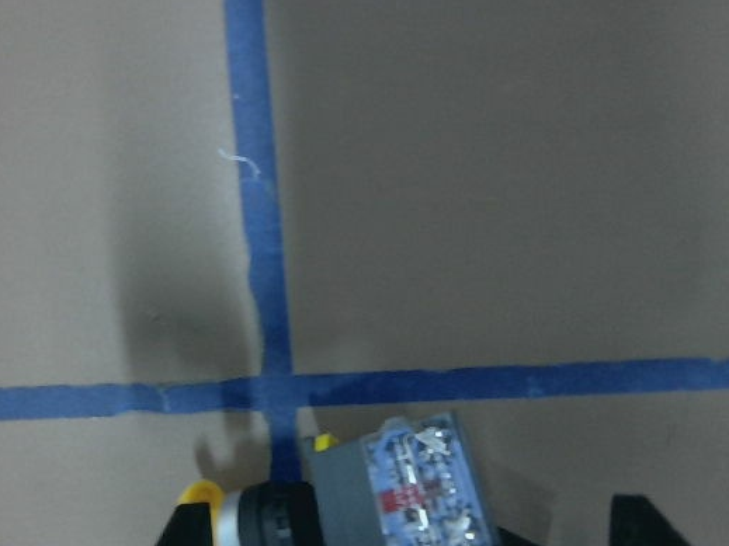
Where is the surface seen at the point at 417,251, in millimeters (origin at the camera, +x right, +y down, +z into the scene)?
(14, -6, 175)

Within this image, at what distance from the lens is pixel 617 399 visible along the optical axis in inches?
7.28

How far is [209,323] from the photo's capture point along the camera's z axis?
0.18m

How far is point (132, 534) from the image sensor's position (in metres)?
0.19

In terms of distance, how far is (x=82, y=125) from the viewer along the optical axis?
0.17 m

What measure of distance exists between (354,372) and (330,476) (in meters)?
0.04

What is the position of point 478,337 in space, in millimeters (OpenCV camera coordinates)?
(31, 18, 180)

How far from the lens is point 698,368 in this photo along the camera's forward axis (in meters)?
0.18

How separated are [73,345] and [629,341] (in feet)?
0.51

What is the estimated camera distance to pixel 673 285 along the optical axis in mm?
178

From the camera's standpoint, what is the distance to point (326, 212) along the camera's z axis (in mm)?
172

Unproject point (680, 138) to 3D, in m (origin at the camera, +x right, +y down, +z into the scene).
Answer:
(0.081, -0.035, 0.169)

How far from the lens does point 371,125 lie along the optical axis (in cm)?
16.7

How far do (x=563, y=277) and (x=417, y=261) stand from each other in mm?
40

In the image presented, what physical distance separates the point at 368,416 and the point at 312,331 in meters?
0.03

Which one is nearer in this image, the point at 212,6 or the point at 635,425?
the point at 212,6

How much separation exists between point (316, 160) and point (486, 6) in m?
0.06

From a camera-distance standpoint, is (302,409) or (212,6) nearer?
(212,6)

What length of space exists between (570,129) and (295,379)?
0.10 meters

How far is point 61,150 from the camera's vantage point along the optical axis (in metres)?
0.17
